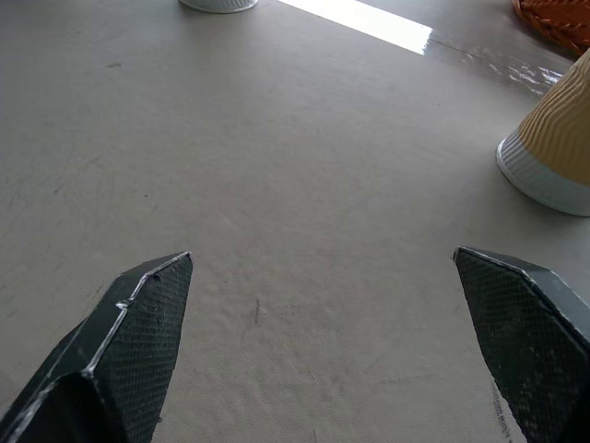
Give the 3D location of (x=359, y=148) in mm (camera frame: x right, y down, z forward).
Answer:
(41, -44, 218)

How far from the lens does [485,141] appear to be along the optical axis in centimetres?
23.1

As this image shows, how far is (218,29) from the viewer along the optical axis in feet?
0.97

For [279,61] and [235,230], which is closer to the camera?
[235,230]

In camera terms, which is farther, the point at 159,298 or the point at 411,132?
the point at 411,132

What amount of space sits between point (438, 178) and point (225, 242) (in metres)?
0.12

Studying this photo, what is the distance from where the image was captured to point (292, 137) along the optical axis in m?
0.22

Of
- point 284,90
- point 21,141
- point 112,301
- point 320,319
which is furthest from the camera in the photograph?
point 284,90

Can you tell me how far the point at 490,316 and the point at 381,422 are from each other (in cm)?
6.5

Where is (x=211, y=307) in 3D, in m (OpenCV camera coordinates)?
(-0.032, 0.035, 0.148)

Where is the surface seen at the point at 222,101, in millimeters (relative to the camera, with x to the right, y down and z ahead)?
(-45, -78, 235)

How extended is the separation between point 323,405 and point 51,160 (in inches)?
7.03

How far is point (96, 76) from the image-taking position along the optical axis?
23.9cm

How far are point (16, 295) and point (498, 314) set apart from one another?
0.547ft

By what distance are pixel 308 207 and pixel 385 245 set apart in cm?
4.3

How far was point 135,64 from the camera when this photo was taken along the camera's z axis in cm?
25.1

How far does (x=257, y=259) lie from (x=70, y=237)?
0.276ft

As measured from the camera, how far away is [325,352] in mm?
140

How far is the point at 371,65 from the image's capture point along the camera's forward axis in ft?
0.92

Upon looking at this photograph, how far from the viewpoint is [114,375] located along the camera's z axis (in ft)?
0.20

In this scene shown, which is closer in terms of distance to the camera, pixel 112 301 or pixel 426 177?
pixel 112 301

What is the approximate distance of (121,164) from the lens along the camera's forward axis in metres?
0.19

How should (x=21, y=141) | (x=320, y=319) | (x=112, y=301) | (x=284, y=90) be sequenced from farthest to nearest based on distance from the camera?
(x=284, y=90)
(x=21, y=141)
(x=320, y=319)
(x=112, y=301)
